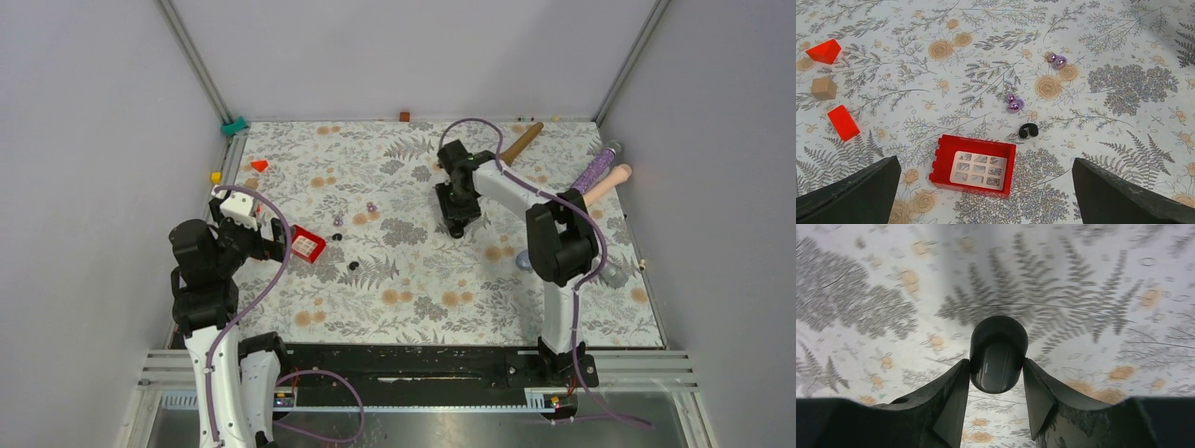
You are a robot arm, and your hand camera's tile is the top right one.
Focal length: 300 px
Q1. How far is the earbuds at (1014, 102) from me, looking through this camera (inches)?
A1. 16.6 in

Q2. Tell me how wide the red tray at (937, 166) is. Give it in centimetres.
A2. 6.8 cm

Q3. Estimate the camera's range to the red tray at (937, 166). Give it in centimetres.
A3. 37.8 cm

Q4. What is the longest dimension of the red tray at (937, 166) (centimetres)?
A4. 10.0 cm

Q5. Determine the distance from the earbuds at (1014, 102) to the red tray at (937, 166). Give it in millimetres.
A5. 139 mm

